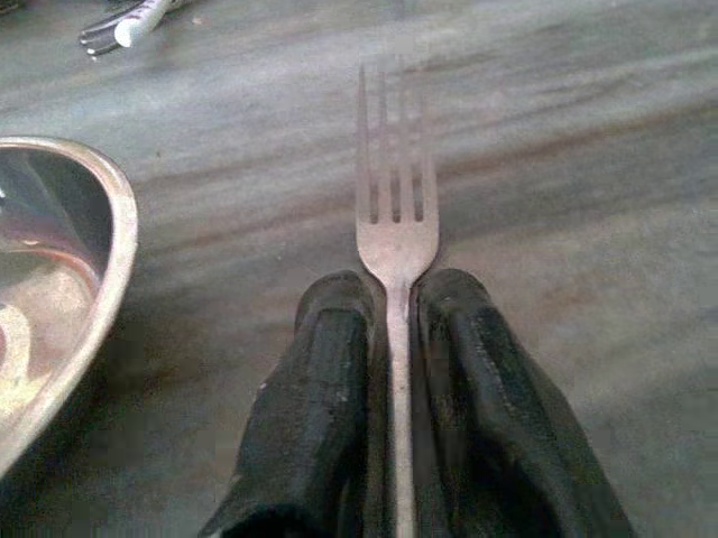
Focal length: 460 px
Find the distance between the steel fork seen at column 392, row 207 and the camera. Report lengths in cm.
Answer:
approximately 12.1 centimetres
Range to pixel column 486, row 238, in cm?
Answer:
approximately 11.0 centimetres
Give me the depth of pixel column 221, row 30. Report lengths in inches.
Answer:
approximately 8.9 inches
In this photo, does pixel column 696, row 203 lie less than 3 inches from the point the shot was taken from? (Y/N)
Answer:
N
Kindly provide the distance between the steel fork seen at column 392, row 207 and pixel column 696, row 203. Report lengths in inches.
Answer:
approximately 2.9 inches
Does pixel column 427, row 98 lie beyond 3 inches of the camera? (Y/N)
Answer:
Y
